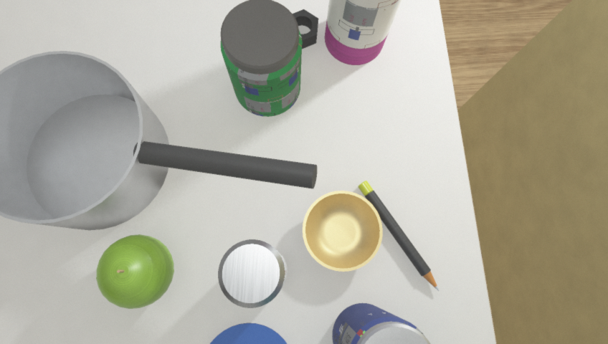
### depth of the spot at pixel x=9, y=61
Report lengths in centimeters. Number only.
50

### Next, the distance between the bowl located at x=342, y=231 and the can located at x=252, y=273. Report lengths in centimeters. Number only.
16

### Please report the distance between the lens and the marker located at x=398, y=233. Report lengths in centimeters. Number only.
45

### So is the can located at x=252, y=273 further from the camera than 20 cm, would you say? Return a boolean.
true

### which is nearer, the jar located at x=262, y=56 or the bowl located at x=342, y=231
jar

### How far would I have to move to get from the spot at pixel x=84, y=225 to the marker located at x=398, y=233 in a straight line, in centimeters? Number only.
33

